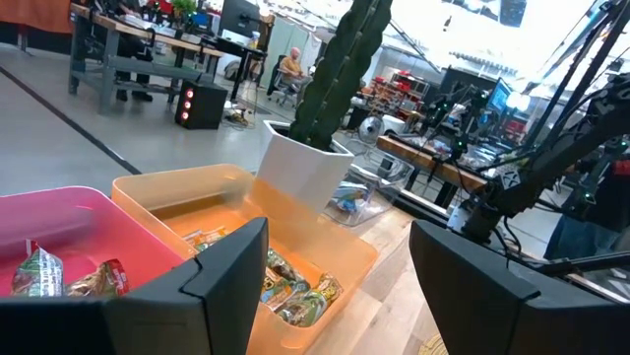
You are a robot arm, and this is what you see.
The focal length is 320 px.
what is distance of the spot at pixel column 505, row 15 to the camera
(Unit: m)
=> 4.038 m from the camera.
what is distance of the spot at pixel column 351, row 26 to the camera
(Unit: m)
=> 0.395 m from the camera.
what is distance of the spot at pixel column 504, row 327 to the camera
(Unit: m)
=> 0.062 m from the camera.
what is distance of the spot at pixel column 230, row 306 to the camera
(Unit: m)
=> 0.071 m from the camera.
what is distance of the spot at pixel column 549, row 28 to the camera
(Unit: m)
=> 3.888 m from the camera.
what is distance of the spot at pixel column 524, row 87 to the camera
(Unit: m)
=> 4.144 m from the camera.
